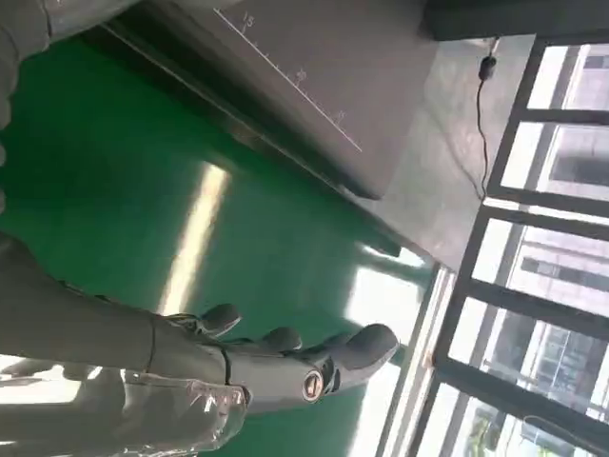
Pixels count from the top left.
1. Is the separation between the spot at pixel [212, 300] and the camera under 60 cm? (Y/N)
Y
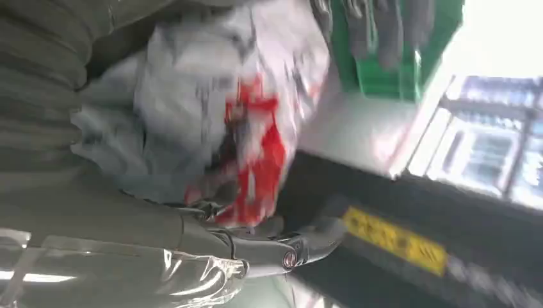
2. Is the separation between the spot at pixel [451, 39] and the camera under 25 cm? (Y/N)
N
